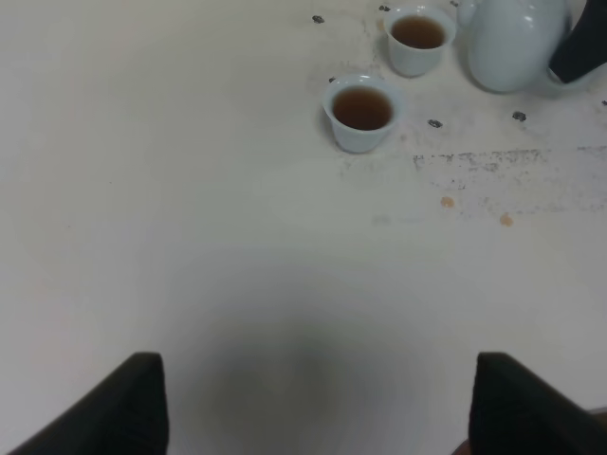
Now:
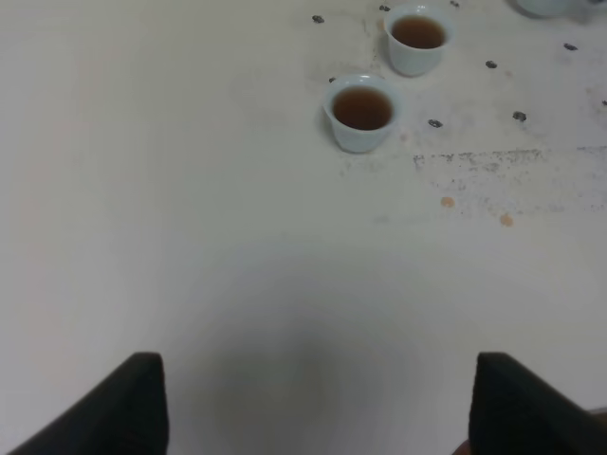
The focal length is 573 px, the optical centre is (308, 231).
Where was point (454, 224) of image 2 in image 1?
[454, 224]
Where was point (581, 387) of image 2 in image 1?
[582, 387]
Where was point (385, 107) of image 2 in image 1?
[385, 107]
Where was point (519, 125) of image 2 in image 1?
[518, 125]
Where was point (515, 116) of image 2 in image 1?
[515, 116]
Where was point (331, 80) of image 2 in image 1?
[331, 80]
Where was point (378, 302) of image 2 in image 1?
[379, 302]
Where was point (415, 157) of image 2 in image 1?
[415, 157]
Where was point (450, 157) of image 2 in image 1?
[449, 157]
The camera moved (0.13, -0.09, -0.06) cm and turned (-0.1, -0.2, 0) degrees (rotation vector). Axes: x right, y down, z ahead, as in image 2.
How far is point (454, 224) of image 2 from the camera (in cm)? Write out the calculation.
In image 1: (454, 224)
Lens distortion: small
With the camera's turn undone = (454, 224) rotated by (0.1, 0.2, 0) degrees = (456, 223)
Parallax in x = 456 - 454 = 2 px, too small to triangulate
Depth: about 39.6 cm
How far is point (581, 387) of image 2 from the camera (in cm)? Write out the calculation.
In image 1: (582, 387)
Lens distortion: small
With the camera's turn undone = (582, 387) rotated by (0.1, 0.2, 0) degrees = (584, 386)
Parallax in x = 584 - 581 = 3 px, too small to triangulate
Depth: about 34.0 cm
